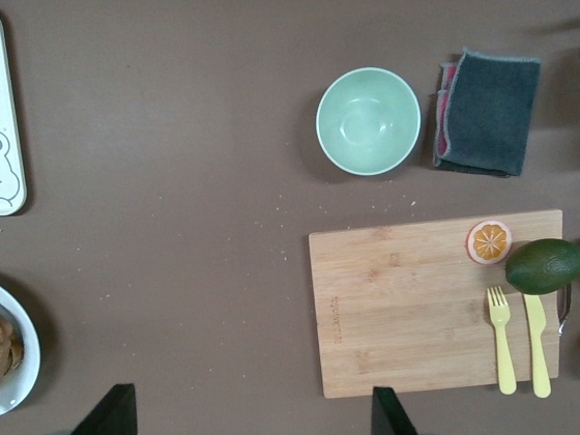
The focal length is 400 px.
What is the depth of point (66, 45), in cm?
50.9
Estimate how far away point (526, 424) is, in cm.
58.3
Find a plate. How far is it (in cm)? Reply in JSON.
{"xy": [18, 383], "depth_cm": 56.8}
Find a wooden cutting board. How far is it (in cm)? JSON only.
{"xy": [404, 325], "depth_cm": 54.7}
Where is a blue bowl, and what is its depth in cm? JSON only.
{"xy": [368, 116], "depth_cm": 49.7}
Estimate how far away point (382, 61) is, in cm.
50.0
